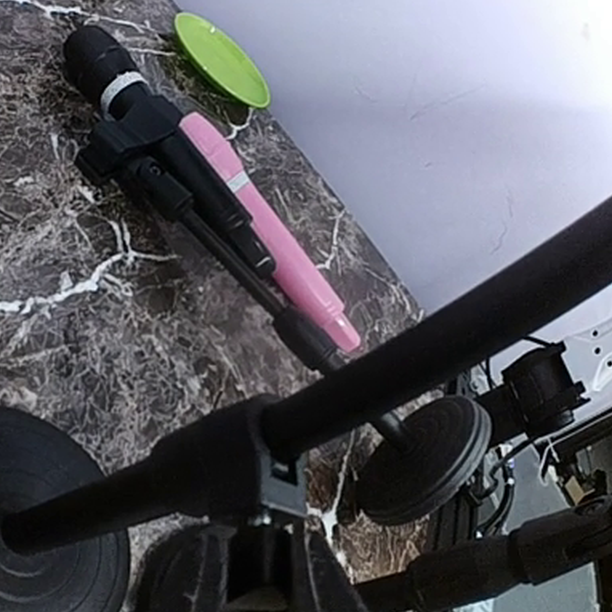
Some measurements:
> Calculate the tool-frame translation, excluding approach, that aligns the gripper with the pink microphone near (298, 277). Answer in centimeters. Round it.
right: 4 / down: 10
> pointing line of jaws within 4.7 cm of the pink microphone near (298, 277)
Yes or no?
No.
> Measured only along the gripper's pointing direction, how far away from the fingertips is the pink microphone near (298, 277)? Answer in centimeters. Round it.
33
